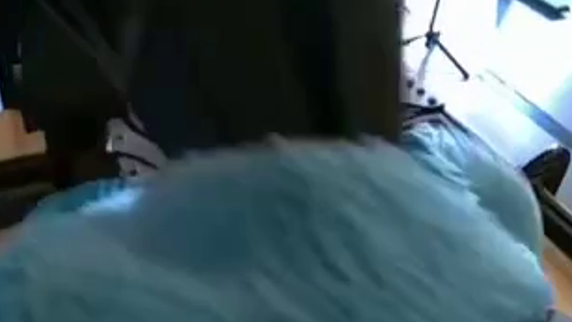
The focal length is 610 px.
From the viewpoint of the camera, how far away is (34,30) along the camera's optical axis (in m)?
0.413

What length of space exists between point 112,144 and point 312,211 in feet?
1.551

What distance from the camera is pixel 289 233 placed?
0.216ft

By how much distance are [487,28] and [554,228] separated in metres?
2.404

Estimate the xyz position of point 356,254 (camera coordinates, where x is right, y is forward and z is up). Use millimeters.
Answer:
(7, 66, -10)

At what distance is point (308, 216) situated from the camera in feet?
0.216

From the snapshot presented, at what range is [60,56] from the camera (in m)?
0.418

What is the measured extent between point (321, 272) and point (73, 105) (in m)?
0.419

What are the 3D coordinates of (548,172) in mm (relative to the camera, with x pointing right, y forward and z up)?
(240, 603, -10)

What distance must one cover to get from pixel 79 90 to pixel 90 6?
37.8 cm

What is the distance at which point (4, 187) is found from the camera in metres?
0.516

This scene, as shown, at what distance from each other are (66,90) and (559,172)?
459mm

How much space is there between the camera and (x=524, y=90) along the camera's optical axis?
7.851 feet

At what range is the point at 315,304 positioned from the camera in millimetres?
64

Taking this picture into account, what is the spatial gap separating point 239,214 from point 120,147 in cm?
46.9

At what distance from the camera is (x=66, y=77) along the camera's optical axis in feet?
1.403

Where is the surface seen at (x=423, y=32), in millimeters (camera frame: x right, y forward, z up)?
(567, 2666, 544)

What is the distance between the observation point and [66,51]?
1.376 feet
